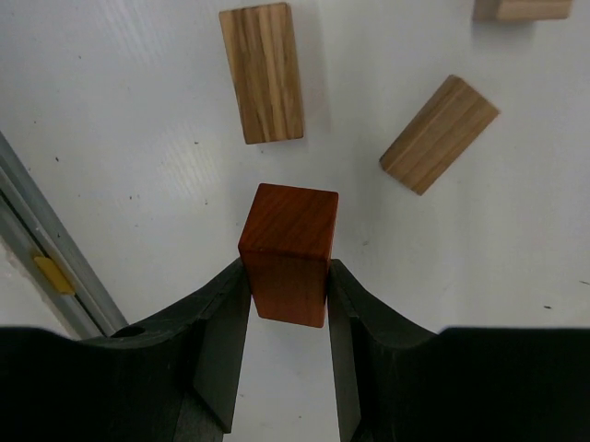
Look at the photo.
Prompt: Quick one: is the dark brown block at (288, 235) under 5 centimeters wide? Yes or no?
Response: Yes.

